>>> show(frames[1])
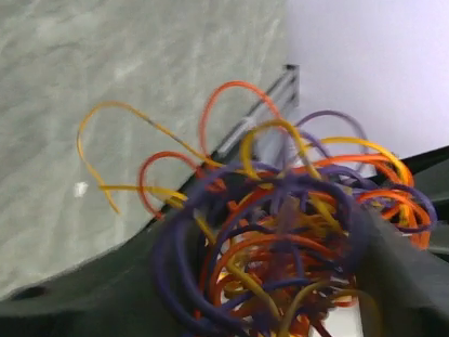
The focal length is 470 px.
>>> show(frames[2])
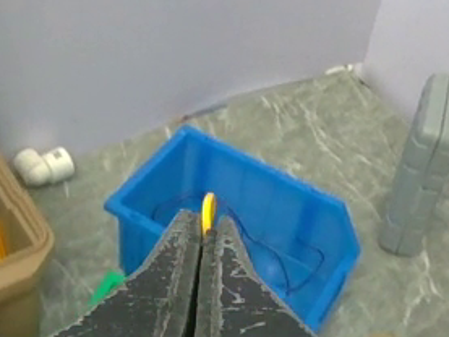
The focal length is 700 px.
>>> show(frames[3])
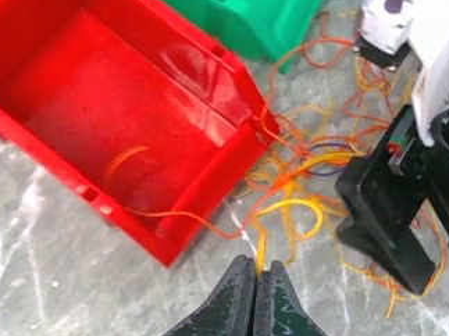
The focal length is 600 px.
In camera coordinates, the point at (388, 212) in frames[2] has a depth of 82.1 cm.
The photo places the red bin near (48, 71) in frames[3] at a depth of 43.2 cm.
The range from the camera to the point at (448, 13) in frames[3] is 26.2 cm.
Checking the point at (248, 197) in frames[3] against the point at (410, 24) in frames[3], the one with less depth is the point at (410, 24) in frames[3].
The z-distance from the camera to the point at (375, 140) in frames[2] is 99.8 cm.
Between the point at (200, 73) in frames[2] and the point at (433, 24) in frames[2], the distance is 33.8 cm.
